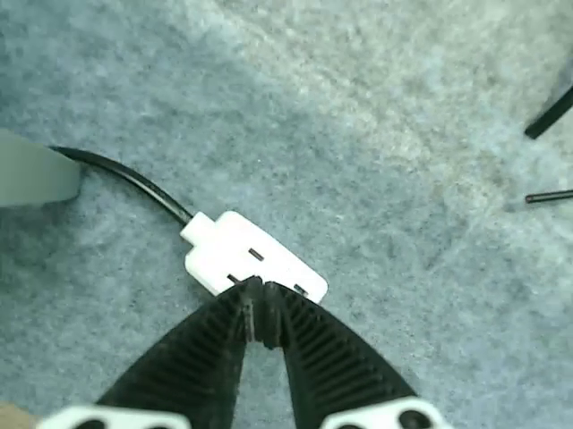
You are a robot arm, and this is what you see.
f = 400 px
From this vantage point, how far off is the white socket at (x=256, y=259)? 145 mm.
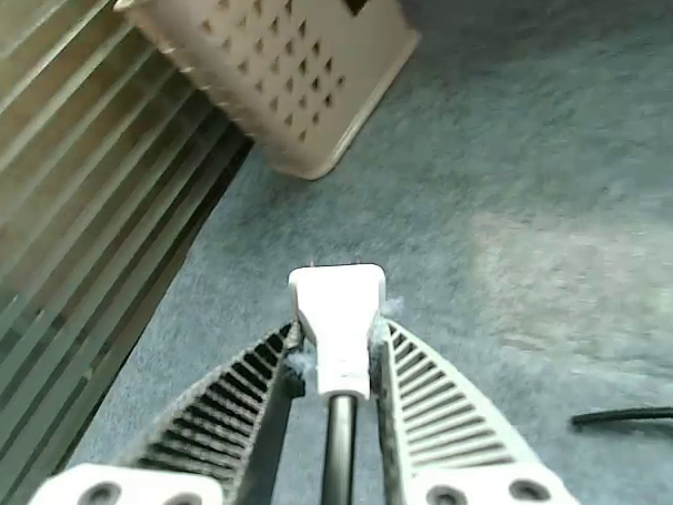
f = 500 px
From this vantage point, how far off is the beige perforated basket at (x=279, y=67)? 304 mm.
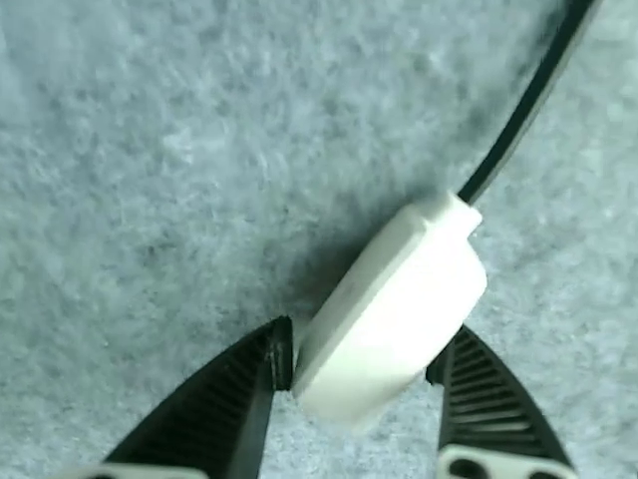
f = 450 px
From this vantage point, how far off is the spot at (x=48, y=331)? 137 mm.
